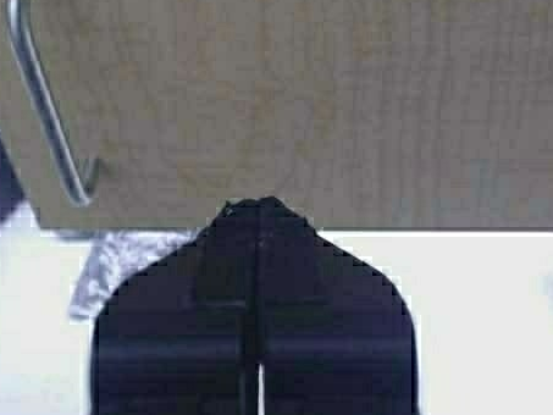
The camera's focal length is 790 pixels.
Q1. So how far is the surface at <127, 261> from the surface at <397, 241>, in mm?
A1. 238

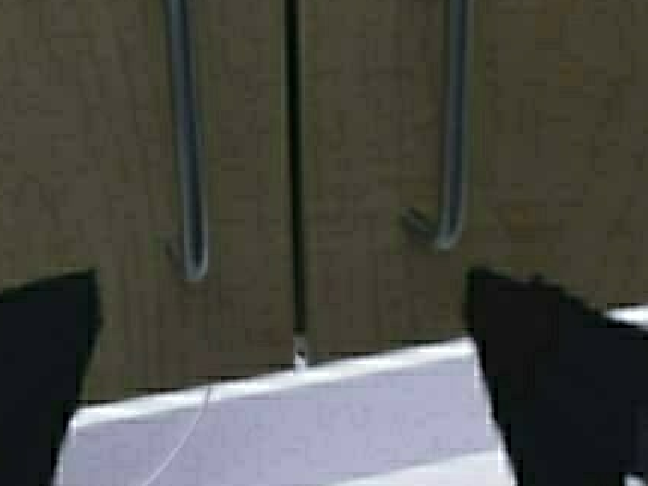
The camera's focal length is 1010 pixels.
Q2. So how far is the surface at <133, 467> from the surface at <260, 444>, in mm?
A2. 92

